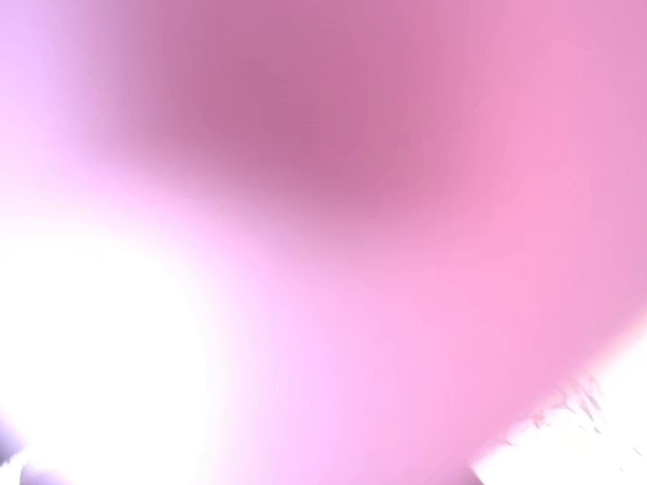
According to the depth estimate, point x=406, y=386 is 0.115 meters from the camera.
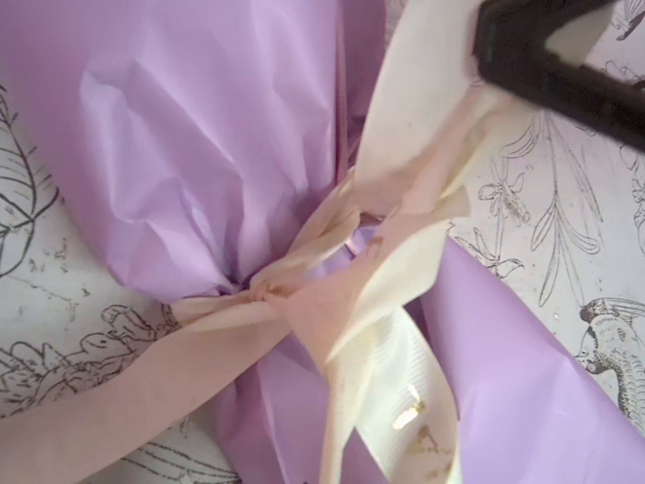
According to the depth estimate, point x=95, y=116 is 0.090 meters from the camera.
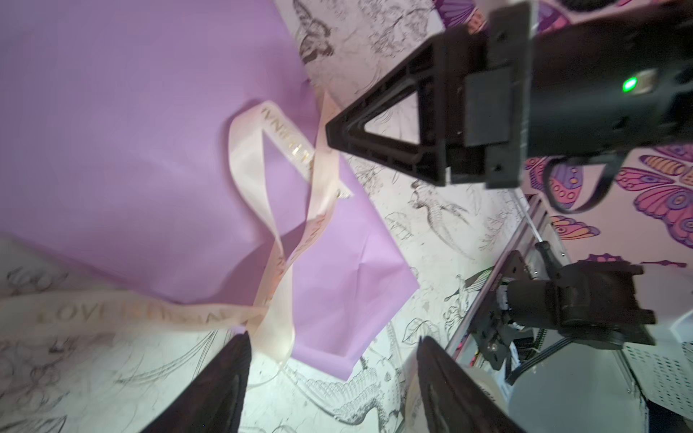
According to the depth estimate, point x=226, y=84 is 0.191 meters from the camera.
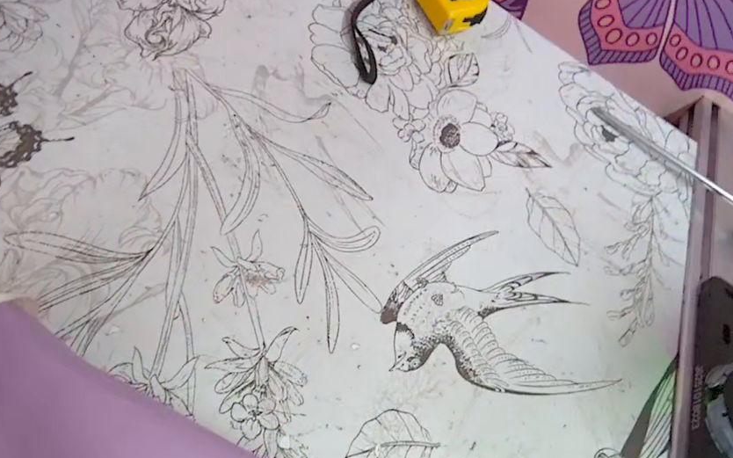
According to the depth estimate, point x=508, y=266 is 0.376 meters from the camera.
